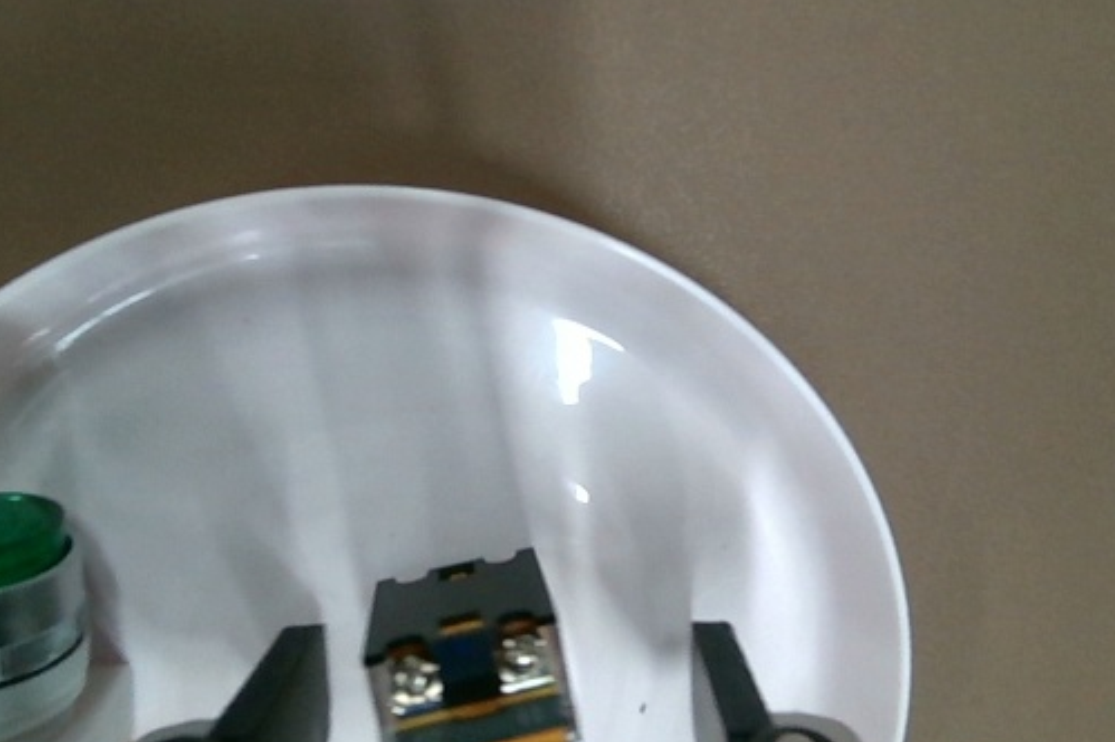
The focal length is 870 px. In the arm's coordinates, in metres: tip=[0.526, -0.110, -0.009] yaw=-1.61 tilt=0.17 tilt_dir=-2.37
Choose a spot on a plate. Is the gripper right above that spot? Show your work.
Plate: at (287, 401)
Spot straight below the gripper: (506, 657)
Gap right in the image ≈ -0.035 m
Gap up in the image ≈ 0.054 m
Image right, in the arm's axes = (cos(yaw), sin(yaw)) = (cos(-1.61), sin(-1.61)) = (-0.039, -0.999)
Image up, in the arm's axes = (-sin(yaw), cos(yaw)) = (0.999, -0.039)
Move = gap right × image right + gap up × image up = -0.035 × (-0.039, -0.999) + 0.054 × (0.999, -0.039) = (0.055, 0.033) m
Goal = tip + move = (0.526, -0.110) + (0.055, 0.033) = (0.581, -0.077) m
Distance to move = √(0.055² + 0.033²) = 0.064 m
Lined up (within 0.02 m)? 0.064 ≥ 0.02, so no
